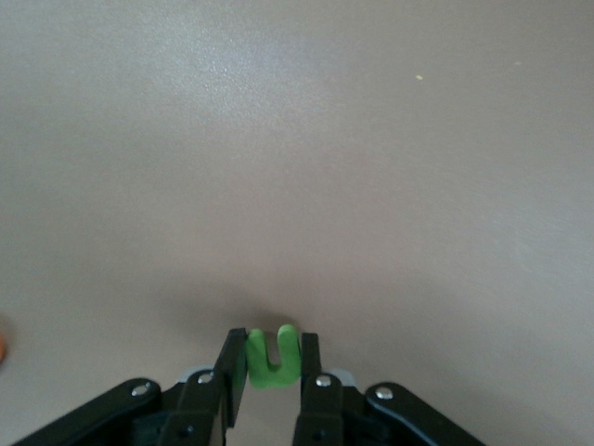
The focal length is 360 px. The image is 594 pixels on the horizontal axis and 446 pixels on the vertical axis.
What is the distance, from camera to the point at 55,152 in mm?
166

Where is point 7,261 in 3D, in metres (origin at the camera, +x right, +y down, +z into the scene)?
(-0.139, 0.018, 0.170)

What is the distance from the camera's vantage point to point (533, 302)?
0.551ft

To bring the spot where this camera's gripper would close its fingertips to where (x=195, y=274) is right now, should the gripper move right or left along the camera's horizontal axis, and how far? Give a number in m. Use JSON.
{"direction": "left", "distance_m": 0.038}

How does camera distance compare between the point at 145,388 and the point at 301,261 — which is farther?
the point at 301,261

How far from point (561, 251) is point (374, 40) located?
0.428 ft

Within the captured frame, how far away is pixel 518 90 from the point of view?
16.2 cm

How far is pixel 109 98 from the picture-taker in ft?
0.540

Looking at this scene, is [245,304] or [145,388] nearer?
[145,388]

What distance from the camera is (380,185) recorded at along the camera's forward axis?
0.543 feet

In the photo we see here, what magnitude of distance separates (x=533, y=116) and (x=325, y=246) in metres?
0.112

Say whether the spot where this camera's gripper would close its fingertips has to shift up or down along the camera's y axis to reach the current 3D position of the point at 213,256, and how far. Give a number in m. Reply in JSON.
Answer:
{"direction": "up", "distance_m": 0.045}

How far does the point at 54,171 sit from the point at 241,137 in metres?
0.090

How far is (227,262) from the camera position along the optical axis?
168 millimetres

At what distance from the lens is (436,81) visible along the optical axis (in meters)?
0.162

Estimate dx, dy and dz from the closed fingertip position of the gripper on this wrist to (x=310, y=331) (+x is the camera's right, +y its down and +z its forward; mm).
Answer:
(16, -9, 6)

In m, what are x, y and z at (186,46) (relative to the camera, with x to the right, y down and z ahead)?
(-0.052, -0.081, 0.163)

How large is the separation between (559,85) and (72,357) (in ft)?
0.857

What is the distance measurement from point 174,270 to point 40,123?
0.304ft

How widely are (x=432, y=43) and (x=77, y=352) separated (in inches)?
8.70

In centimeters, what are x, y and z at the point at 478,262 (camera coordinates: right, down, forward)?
(8.4, 1.8, 16.7)

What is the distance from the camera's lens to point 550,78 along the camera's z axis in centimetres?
16.2

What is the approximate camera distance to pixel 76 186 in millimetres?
167

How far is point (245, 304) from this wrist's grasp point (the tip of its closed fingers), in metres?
0.027
